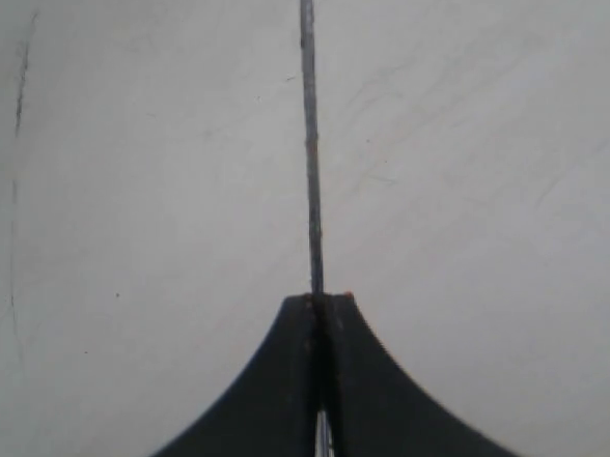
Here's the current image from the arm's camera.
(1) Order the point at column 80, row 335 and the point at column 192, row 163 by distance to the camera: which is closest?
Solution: The point at column 192, row 163 is in front.
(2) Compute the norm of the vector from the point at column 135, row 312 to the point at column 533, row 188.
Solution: I get 206 mm.
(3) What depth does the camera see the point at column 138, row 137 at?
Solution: About 254 mm from the camera.
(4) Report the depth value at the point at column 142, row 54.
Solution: 243 mm, roughly.
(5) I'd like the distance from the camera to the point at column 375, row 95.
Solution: Roughly 217 mm.
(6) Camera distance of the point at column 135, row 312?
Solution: The camera is 279 mm from the point at column 135, row 312.
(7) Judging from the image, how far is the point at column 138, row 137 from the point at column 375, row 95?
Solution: Approximately 120 mm.
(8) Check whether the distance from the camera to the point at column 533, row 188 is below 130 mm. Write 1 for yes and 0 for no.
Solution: 0
